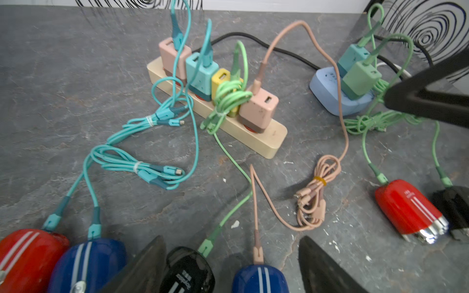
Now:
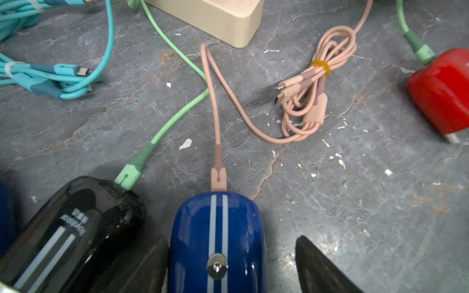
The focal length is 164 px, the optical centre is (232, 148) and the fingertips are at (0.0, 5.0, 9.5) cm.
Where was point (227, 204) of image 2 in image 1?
[268, 274]
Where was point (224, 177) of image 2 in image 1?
[262, 253]
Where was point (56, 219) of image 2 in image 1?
[173, 276]
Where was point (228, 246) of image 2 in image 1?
out of view
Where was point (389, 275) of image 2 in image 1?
out of view
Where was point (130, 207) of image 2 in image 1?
[208, 271]
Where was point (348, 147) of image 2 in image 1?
[340, 236]
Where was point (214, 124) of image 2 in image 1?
[254, 212]
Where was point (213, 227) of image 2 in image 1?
[261, 290]
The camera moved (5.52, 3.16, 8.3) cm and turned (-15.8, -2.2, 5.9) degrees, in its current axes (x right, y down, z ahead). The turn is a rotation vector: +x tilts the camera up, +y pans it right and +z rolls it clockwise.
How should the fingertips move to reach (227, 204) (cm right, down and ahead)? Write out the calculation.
Same point in image 1: (268, 274)
Lens distortion: small
Without the rotation = (268, 274) rotated by (15.8, 2.2, -5.9) degrees = (278, 210)
Shift in x = 278 − 227 = 51 px
Pixels from centre = 278 − 232 = 46 px
Depth = (focal length × move right − pixels from centre × move ahead) ÷ shift = (164 × 5.52 − 46 × 8.3) ÷ 51 = (905.28 − 381.8) ÷ 51 = 523.48 ÷ 51 = 10.3 cm
Right of the camera ≈ -0.3 cm
Down from the camera ≈ 3.3 cm
From the fingertips = (right, down, depth) − fingertips = (-0.3, 3.3, 10.3) − (0.0, 5.0, 9.5) = (-0.3, -1.7, 0.8) cm
Would the fingertips close on that exact spot? maybe
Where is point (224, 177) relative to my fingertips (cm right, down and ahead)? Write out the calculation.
Same point in image 1: (262, 253)
Lens distortion: small
Without the rotation = (262, 253) rotated by (15.8, 2.2, -5.9) degrees = (272, 195)
Shift in x = 272 − 224 = 48 px
Pixels from centre = 272 − 232 = 40 px
Depth = (focal length × move right − pixels from centre × move ahead) ÷ shift = (164 × 5.52 − 40 × 8.3) ÷ 48 = (905.28 − 332) ÷ 48 = 573.28 ÷ 48 = 11.9 cm
Right of the camera = (x − centre x) × depth ÷ focal length = (224 − 232) × 11.9 ÷ 164 = -0.6 cm
Down from the camera = (y − centre y) × depth ÷ focal length = (177 − 148) × 11.9 ÷ 164 = 2.1 cm
From the fingertips = (right, down, depth) − fingertips = (-0.6, 2.1, 11.9) − (0.0, 5.0, 9.5) = (-0.6, -2.9, 2.4) cm
Would the fingertips close on that exact spot? no
